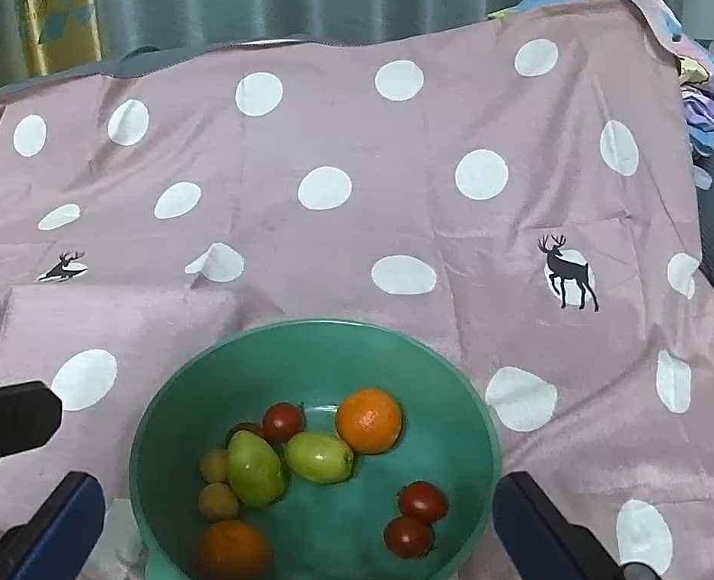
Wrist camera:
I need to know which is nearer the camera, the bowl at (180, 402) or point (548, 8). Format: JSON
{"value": "bowl at (180, 402)"}
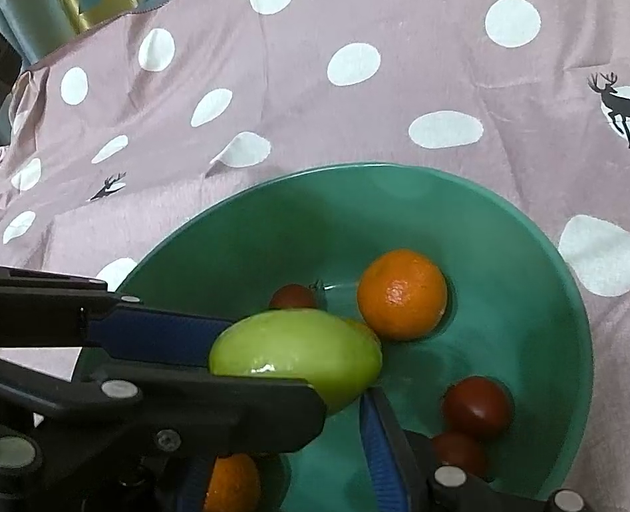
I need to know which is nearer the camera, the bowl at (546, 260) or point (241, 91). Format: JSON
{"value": "bowl at (546, 260)"}
